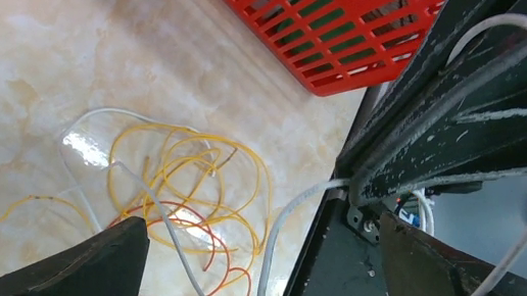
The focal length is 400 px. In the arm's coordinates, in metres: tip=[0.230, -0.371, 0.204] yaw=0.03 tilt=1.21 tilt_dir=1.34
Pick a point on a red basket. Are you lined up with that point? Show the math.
Red basket: at (342, 4)
Where the gripper would land if lowered straight down: (120, 251)
Gap right in the picture ≈ 0.127 m
Gap up in the picture ≈ 0.197 m
Picture right, in the arm's axes = (cos(yaw), sin(yaw)) = (cos(0.03), sin(0.03)) = (1.000, 0.030)
Picture up, in the arm's axes = (-sin(yaw), cos(yaw)) = (-0.030, 1.000)
Move = gap right * picture right + gap up * picture up = 0.127 * (1.000, 0.030) + 0.197 * (-0.030, 1.000) = (0.121, 0.201) m
Target = tip + move = (0.230, -0.371) + (0.121, 0.201) = (0.351, -0.170) m
Distance to move = sqrt(0.121^2 + 0.201^2) = 0.235 m
Lined up (within 0.02 m)? 0.235 >= 0.02, so no
